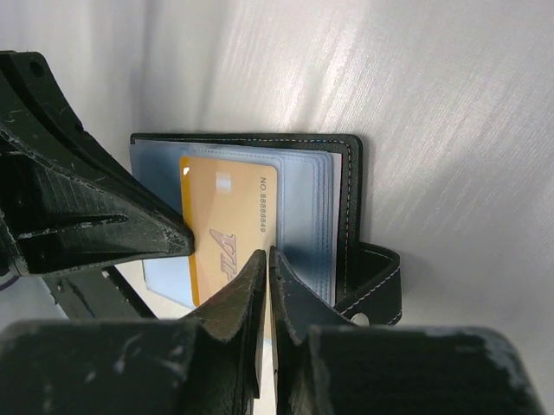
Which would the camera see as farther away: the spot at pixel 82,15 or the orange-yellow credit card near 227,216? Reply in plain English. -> I'd go with the spot at pixel 82,15.
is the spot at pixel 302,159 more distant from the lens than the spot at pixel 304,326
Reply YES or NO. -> YES.
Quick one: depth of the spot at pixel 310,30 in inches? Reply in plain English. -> Estimated at 5.0 inches.
